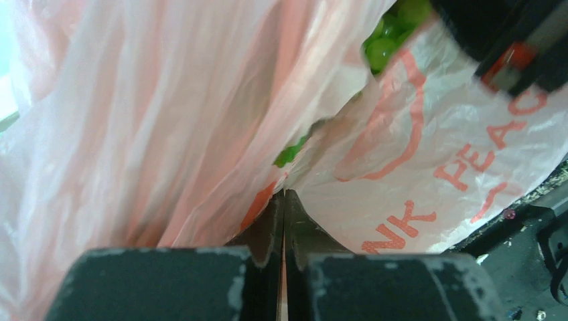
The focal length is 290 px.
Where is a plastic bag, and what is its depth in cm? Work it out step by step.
Pixel: (433, 150)
Opposite edges: (370, 83), (498, 212)
Span in pixels = √((498 − 370)² + (212 − 83)²) = 182 px
Real span ≈ 10.7 cm
Distance = focal length × real span ÷ span in pixels = 290 × 10.7 ÷ 182 = 17.0 cm
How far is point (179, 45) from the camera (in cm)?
14.2
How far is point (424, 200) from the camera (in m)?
0.17
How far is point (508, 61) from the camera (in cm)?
9.1
